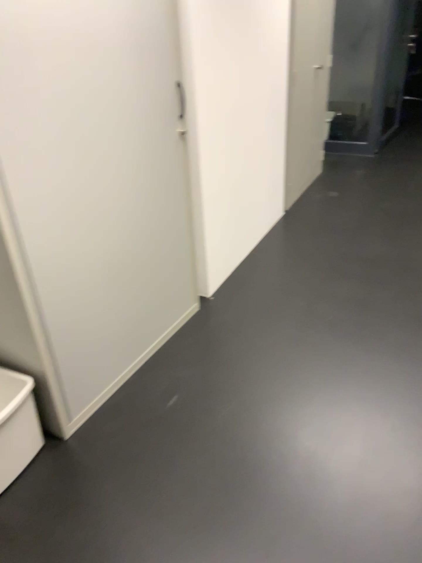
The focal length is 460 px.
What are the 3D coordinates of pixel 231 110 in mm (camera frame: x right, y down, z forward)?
(116, -924, 2592)

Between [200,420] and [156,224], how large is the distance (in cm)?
85

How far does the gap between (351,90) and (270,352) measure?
3403mm

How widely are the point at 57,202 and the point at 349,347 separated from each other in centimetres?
146

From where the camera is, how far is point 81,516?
151cm

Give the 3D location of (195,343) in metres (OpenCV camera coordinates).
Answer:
(-0.07, 0.33, 2.28)

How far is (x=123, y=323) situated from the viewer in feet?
6.57

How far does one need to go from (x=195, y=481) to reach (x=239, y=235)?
1743 mm

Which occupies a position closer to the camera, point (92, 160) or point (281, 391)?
point (92, 160)

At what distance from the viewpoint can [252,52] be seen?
2744mm

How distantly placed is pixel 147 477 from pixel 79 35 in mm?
1483

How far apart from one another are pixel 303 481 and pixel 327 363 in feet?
2.11

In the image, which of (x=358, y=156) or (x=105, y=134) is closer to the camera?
(x=105, y=134)

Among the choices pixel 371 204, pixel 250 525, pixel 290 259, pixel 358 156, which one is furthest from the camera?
pixel 358 156

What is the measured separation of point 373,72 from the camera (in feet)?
14.5

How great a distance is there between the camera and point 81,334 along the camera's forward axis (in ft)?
5.83

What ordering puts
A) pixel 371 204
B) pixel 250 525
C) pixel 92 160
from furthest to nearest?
pixel 371 204, pixel 92 160, pixel 250 525

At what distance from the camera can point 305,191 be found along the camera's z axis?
4.04m

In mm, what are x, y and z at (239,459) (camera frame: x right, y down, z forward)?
(106, 665, 1674)

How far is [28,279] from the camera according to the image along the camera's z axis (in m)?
1.49

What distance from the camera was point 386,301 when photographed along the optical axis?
250 centimetres

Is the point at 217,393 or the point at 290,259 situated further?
the point at 290,259

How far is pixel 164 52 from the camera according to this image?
6.26ft
